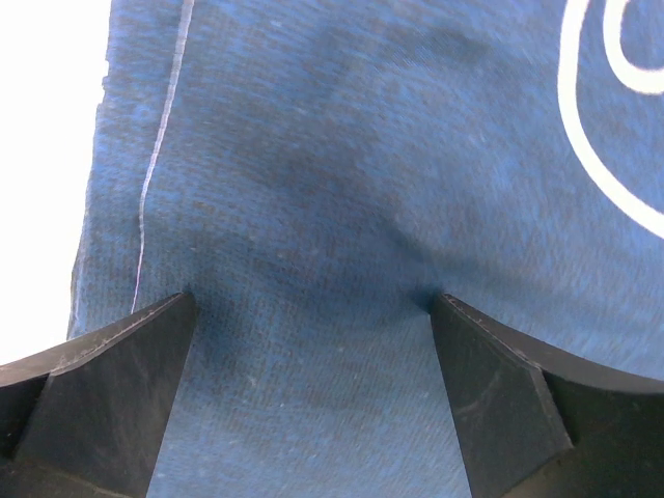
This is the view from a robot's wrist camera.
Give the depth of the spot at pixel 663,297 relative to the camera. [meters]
roughly 0.146 meters

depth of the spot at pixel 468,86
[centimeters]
roughly 12.0 centimeters

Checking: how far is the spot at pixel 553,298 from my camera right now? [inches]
roughly 5.7 inches

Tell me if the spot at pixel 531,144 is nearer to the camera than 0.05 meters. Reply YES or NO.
NO

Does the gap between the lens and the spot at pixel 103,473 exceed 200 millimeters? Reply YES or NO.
NO

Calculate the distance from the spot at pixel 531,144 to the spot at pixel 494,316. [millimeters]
roughly 60 millimeters

